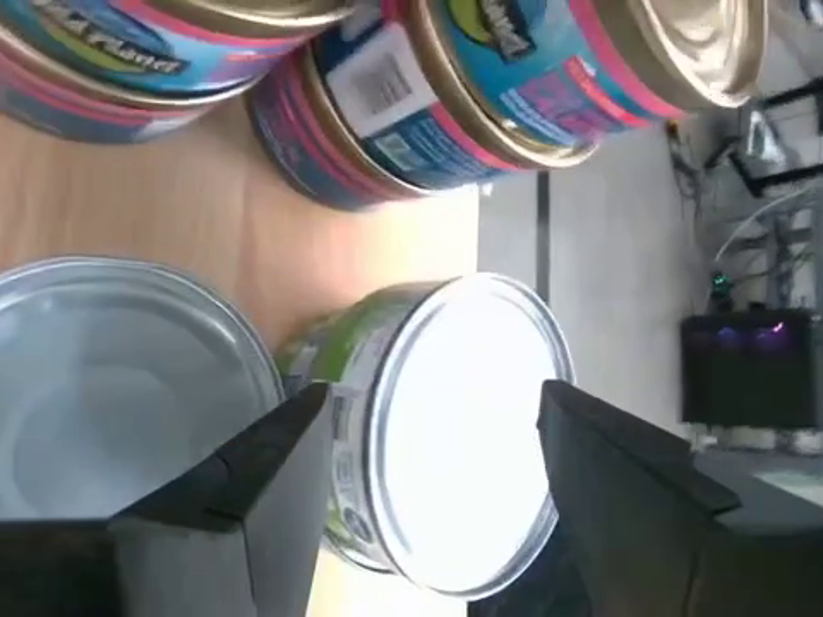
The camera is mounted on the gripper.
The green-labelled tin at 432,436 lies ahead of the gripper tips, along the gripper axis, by 0.025 metres.
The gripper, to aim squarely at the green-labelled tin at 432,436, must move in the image down.
